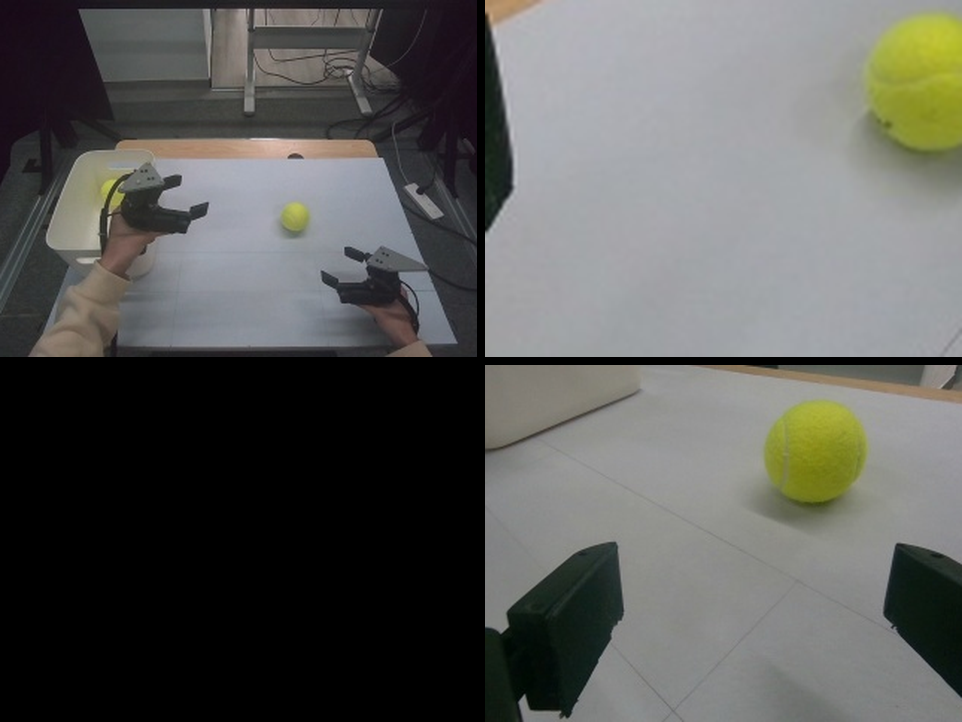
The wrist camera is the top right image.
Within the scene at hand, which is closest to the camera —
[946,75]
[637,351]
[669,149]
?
[637,351]

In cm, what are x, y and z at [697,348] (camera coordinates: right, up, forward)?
(-1.0, -6.7, 31.0)

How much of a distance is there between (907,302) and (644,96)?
0.570ft

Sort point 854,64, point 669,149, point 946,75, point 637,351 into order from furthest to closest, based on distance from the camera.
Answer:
1. point 854,64
2. point 669,149
3. point 946,75
4. point 637,351

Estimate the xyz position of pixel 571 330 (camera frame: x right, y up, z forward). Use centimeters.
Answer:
(-6.0, -6.0, 31.4)

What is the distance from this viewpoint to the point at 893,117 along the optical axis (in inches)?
14.00

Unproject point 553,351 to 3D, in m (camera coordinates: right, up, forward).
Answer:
(-0.065, -0.067, 0.308)

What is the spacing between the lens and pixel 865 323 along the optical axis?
1.047ft

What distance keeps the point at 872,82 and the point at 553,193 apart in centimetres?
15.9

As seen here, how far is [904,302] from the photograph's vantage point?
0.325 meters

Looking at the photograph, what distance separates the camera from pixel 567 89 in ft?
1.337

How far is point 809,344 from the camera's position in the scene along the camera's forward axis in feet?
1.024

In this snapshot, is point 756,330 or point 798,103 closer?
point 756,330

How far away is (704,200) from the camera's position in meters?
0.360

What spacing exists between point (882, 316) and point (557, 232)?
14.7cm

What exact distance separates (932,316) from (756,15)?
21.7 cm

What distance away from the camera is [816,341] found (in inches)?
12.32

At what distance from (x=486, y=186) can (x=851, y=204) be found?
280 mm

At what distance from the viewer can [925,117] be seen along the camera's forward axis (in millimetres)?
346

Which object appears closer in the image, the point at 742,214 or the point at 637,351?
the point at 637,351

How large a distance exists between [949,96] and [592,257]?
0.573 feet

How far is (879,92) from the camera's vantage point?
35.7 cm

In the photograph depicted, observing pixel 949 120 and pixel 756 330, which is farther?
pixel 949 120
